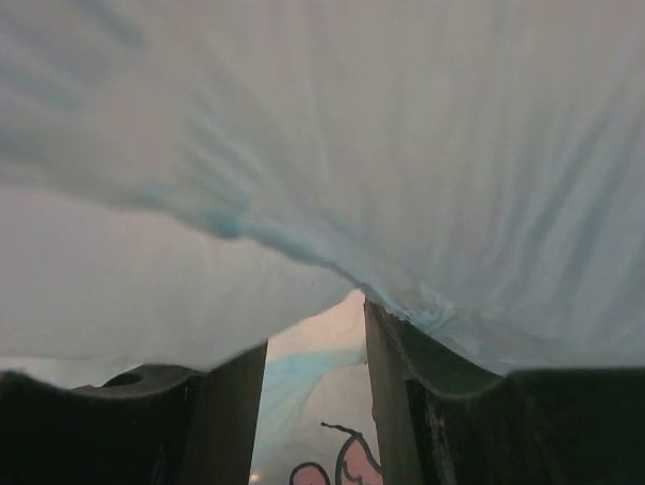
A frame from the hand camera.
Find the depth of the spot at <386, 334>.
Roughly 100 millimetres from the viewpoint.
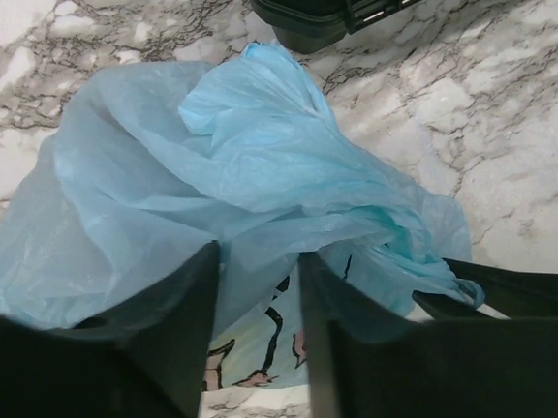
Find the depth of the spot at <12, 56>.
Roughly 289 millimetres from the viewpoint.
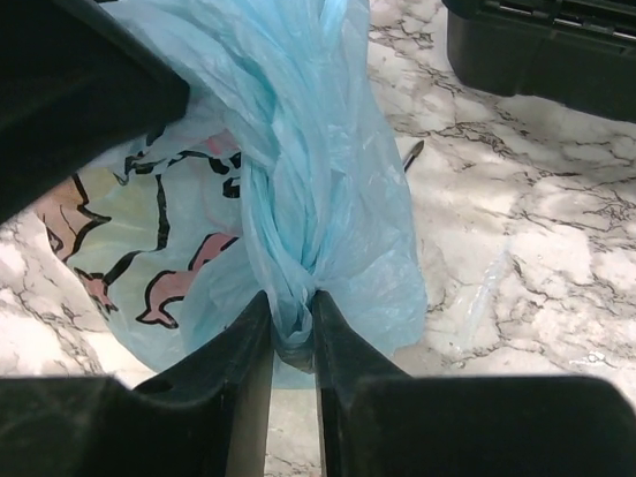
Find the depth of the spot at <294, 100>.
Roughly 127 millimetres from the viewpoint.
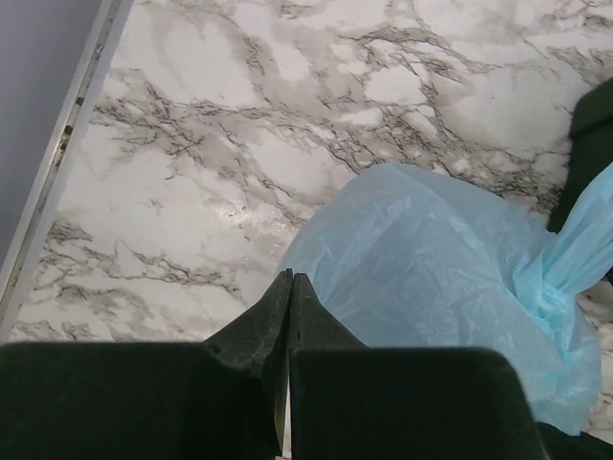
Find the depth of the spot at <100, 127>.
Roughly 349 millimetres from the viewpoint.
